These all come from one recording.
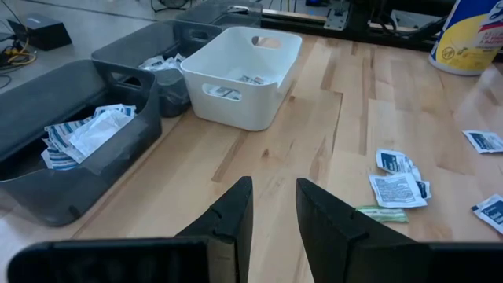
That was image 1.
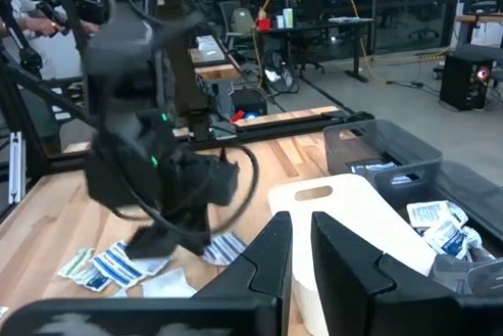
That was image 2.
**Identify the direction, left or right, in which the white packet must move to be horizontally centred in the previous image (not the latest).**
left

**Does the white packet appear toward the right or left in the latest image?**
left

